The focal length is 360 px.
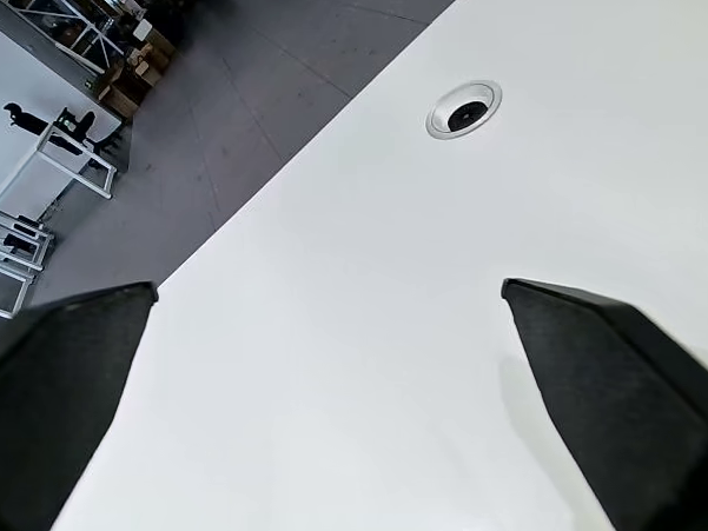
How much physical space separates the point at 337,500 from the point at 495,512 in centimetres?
9.8

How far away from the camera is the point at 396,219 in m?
0.32

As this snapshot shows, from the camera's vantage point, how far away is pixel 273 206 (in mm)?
449

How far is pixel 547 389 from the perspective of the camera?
80mm

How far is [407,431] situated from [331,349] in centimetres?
9.2

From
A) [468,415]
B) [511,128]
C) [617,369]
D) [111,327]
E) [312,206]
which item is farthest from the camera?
[312,206]

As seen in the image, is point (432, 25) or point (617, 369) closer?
point (617, 369)

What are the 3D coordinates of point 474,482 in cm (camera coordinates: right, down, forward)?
(6.3, 11.4, 18.1)

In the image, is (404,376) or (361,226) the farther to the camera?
(361,226)

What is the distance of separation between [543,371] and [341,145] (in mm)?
394

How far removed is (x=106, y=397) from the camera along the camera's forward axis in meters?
0.08

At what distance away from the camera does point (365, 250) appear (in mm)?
322

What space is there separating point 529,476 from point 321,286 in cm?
21.7

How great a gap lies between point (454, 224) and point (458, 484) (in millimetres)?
178

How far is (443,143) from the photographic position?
33.5cm

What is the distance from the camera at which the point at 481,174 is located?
288mm

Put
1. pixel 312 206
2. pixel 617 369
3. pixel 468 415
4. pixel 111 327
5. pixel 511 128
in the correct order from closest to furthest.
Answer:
pixel 617 369 < pixel 111 327 < pixel 468 415 < pixel 511 128 < pixel 312 206

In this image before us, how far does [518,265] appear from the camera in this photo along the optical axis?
22.9cm

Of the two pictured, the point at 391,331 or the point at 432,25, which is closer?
the point at 391,331

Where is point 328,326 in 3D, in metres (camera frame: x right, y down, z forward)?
(-0.022, 0.052, 0.299)

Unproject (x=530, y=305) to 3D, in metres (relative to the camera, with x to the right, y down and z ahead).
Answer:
(0.044, 0.010, 0.088)

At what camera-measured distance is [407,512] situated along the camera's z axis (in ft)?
0.63

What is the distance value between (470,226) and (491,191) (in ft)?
0.11
